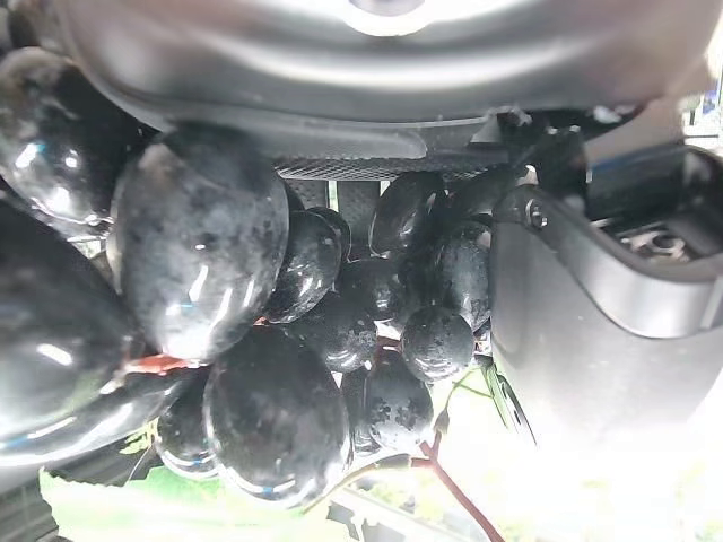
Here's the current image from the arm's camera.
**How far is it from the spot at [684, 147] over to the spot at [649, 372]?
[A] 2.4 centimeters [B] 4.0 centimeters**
[B]

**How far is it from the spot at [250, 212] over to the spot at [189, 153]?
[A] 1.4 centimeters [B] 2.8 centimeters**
[A]

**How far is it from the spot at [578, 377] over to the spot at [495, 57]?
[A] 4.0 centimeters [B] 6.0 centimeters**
[B]

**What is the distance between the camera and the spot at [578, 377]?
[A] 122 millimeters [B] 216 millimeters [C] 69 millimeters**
[C]

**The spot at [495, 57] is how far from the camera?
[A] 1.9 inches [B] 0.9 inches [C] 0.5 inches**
[A]

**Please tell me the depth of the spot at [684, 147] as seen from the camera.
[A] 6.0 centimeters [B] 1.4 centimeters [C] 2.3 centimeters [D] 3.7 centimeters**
[A]

